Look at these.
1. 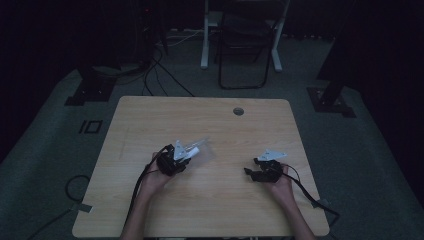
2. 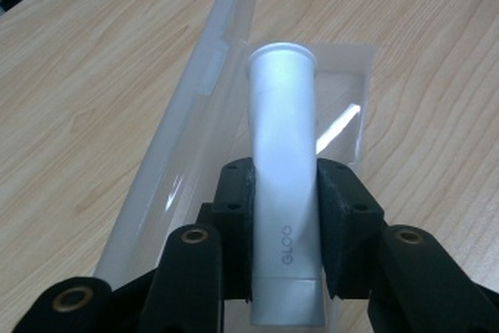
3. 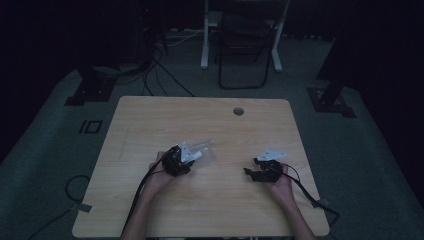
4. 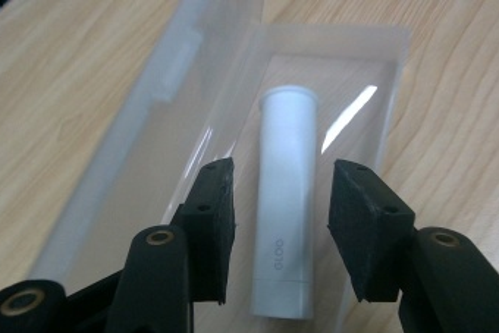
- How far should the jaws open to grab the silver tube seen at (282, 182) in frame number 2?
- ~18 mm
